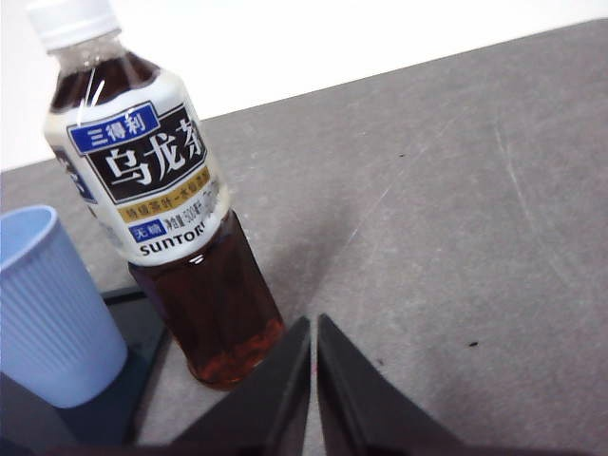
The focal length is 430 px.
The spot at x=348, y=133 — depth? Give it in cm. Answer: 50.6
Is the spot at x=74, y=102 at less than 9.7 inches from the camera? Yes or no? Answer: yes
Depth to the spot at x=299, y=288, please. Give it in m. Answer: 0.306
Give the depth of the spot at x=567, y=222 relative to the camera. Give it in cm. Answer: 29.2
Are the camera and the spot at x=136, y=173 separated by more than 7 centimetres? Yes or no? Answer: yes
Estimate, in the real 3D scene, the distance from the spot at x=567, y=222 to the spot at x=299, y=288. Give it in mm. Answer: 189
